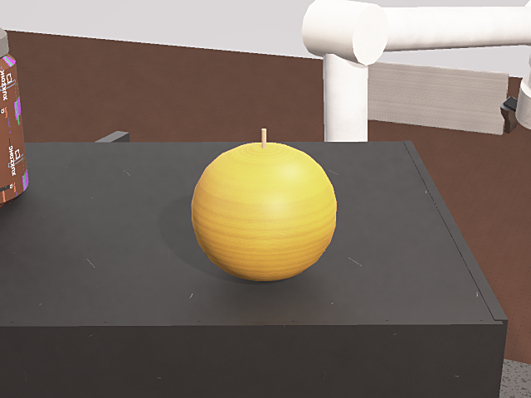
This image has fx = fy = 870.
From this vantage point, how far off is point <163, 128>?
A. 4.104 m
B. 2.149 m
Answer: A. 4.104 m
Check whether the distance from the camera to point <351, 397> exceeds 0.9 m.
A. No
B. Yes
Answer: A. No
Given point <334, 124> and point <249, 155>, return the one farther from the camera.
A. point <334, 124>
B. point <249, 155>
Answer: A. point <334, 124>
does point <64, 55> sit further than 11 m away from the lens
A. Yes
B. No
Answer: B. No
Find the distance between point <100, 307> and the camera.
A. 0.448 m
B. 0.282 m
Answer: A. 0.448 m
What distance separates point <332, 148> from the camera?
A. 0.407 m
B. 1.177 m
C. 2.003 m
D. 0.692 m
Answer: D. 0.692 m
